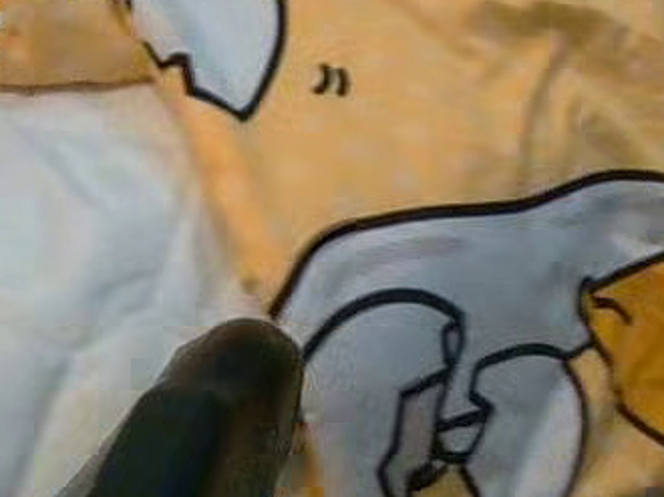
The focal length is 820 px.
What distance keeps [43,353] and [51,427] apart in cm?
2.8

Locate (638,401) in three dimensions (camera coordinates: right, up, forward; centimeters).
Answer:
(16.8, -8.4, 42.7)

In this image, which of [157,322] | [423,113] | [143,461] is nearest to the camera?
[143,461]

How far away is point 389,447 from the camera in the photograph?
0.346 m

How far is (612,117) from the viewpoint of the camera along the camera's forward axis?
421mm

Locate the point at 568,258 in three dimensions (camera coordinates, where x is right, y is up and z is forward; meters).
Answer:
(0.120, -0.005, 0.401)

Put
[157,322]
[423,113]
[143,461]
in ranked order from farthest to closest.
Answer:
1. [423,113]
2. [157,322]
3. [143,461]

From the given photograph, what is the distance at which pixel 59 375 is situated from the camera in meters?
0.301

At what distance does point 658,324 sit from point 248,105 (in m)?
0.244

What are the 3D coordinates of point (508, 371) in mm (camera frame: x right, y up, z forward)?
(86, -60, 385)

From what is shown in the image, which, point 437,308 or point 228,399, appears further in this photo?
point 437,308

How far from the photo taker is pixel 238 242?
339 mm

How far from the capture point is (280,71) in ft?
1.252

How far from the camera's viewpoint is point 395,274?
0.346 metres

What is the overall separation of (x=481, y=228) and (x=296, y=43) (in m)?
0.123

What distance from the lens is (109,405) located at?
0.301 m

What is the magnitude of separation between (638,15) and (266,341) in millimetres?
399

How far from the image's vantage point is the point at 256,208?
34.1cm

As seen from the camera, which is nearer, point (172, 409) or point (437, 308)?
point (172, 409)

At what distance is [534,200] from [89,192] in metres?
0.199

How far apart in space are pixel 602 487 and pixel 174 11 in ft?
1.058

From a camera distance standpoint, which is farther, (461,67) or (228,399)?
(461,67)

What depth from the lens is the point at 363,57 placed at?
15.46 inches
